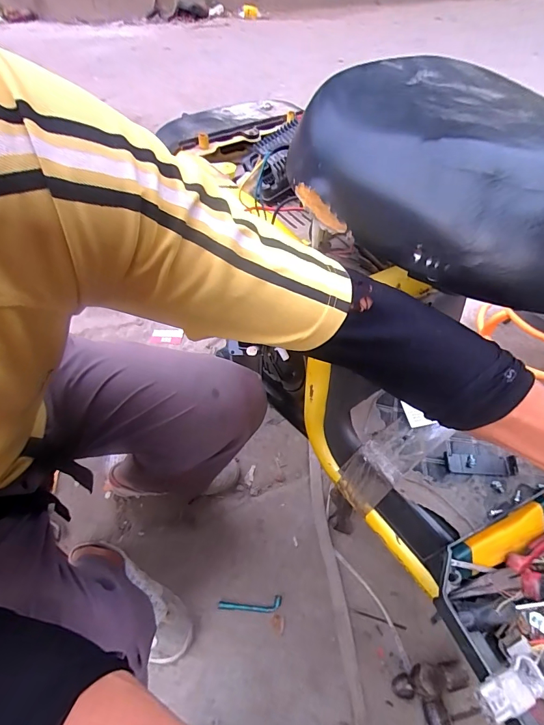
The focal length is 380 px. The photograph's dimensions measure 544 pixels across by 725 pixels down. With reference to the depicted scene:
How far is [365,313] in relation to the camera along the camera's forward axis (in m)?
0.298

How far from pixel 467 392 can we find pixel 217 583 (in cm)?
63.8

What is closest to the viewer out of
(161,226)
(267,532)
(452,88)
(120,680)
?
(161,226)

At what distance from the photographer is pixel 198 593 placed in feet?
2.361

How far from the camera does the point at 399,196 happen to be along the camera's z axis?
0.305 metres

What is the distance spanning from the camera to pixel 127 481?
768mm

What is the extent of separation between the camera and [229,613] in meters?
0.702

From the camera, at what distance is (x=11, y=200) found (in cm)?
17.7

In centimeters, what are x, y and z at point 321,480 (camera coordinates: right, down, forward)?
(11.2, 26.5, 86.0)

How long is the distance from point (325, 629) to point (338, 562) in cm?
11.4

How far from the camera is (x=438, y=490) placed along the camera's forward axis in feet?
1.567

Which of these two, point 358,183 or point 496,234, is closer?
point 496,234

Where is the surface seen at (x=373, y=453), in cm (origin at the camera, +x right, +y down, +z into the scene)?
(13.7, 12.4, 51.9)

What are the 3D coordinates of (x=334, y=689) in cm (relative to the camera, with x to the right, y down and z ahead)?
(10.2, 53.4, 62.6)

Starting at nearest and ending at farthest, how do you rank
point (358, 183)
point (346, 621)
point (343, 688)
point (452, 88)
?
point (358, 183) → point (452, 88) → point (343, 688) → point (346, 621)

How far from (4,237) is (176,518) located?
2.411ft

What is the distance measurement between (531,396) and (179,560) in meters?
0.696

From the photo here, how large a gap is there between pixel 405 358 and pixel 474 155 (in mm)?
158

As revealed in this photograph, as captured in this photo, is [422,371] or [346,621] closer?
[422,371]

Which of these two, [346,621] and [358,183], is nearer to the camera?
[358,183]

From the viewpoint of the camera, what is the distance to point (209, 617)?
698 millimetres

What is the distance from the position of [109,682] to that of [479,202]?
419 millimetres

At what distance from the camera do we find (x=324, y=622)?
0.692m
